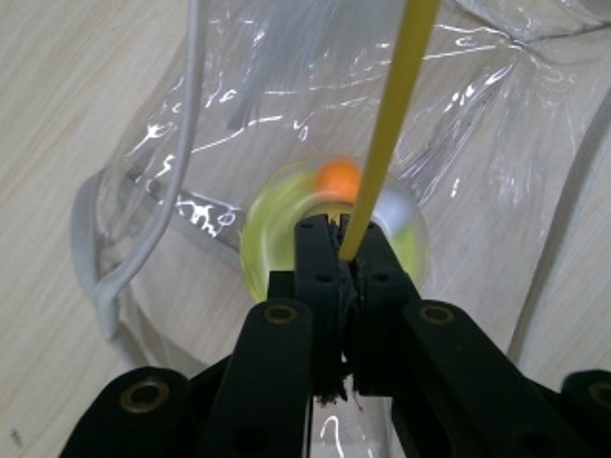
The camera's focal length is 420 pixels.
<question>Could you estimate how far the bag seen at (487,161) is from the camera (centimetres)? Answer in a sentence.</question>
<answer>The scene depth at the bag seen at (487,161) is 30 centimeters.</answer>
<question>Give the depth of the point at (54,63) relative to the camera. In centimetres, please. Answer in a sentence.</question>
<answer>The point at (54,63) lies at roughly 31 centimeters from the camera.</answer>
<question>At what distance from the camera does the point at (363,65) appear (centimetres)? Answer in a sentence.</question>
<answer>Along the camera's viewing axis, the point at (363,65) is 30 centimeters out.</answer>
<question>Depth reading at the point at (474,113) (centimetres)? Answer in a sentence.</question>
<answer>Along the camera's viewing axis, the point at (474,113) is 29 centimeters out.</answer>
